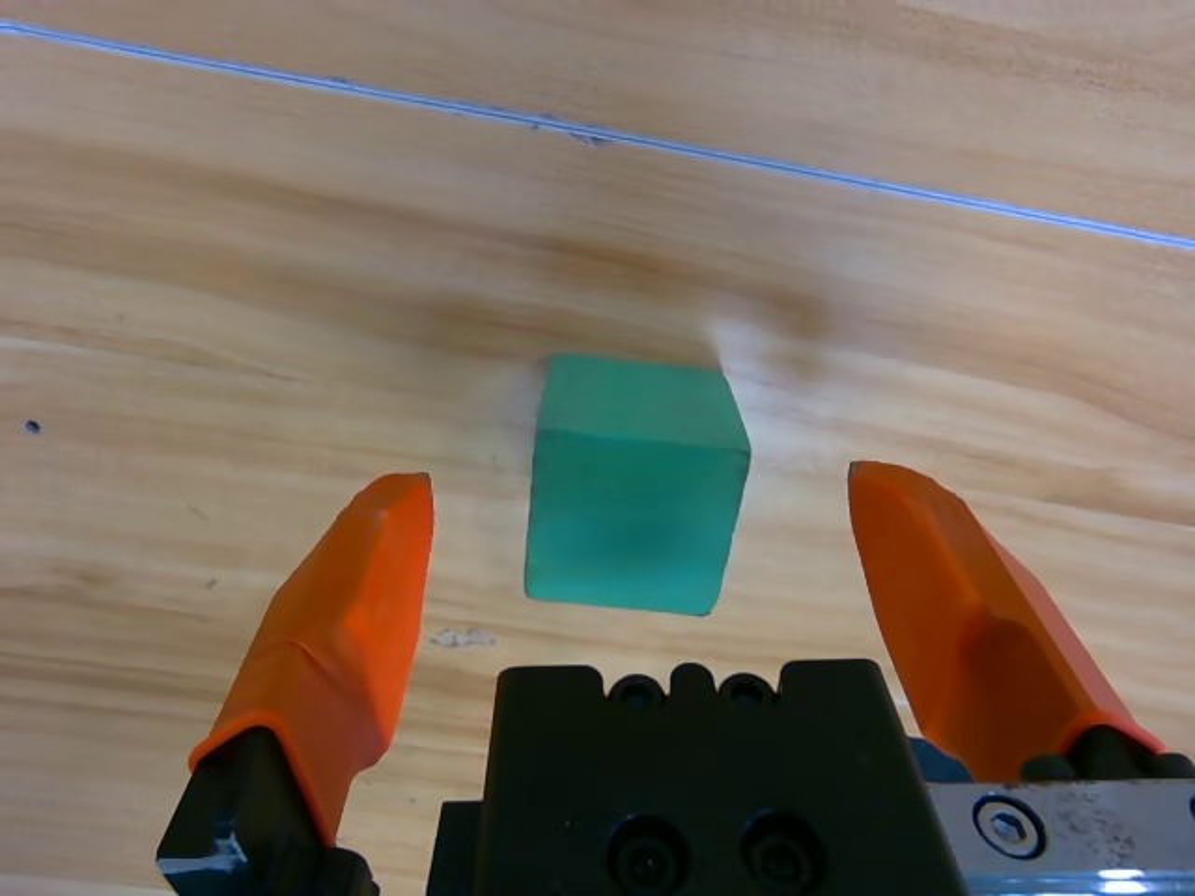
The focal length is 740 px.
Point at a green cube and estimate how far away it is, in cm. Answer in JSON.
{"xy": [641, 465], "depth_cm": 13.8}
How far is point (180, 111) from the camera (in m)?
0.15
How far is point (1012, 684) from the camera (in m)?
0.09
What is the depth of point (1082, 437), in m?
0.18
